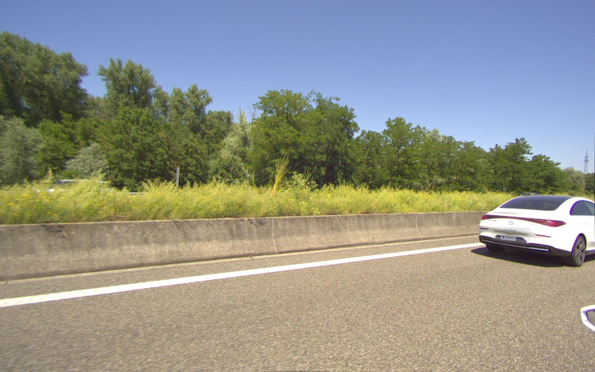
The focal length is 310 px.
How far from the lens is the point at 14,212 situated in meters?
5.13

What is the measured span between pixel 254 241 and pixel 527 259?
529 cm

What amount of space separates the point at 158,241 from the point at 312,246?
11.5ft

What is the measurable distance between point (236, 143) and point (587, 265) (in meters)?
39.8

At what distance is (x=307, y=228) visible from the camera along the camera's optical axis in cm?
779

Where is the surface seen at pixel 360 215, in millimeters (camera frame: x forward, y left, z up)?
(8715, -1728, -744)

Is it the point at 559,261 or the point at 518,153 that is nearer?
the point at 559,261

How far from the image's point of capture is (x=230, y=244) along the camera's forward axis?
6.68 metres

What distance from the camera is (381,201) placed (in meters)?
9.65

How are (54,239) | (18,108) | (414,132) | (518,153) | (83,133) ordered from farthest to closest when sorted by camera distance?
(18,108) → (518,153) → (83,133) → (414,132) → (54,239)

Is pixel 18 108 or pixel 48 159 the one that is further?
pixel 18 108

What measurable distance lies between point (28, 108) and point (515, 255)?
322 ft

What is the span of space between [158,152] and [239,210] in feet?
148

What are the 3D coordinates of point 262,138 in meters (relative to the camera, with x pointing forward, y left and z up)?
(33.18, 4.05, 5.17)

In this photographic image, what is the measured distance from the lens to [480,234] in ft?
15.5

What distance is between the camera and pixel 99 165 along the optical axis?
4653 cm

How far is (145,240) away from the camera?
5873 mm

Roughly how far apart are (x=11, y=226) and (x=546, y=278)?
8998 millimetres

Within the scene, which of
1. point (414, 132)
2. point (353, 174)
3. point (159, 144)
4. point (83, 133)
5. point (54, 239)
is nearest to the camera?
point (54, 239)

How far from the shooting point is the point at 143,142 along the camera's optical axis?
1689 inches

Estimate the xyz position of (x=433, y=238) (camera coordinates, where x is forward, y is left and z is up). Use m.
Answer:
(6.02, -2.63, -0.94)

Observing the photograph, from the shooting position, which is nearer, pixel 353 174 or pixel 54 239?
pixel 54 239

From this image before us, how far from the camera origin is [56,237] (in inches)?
204
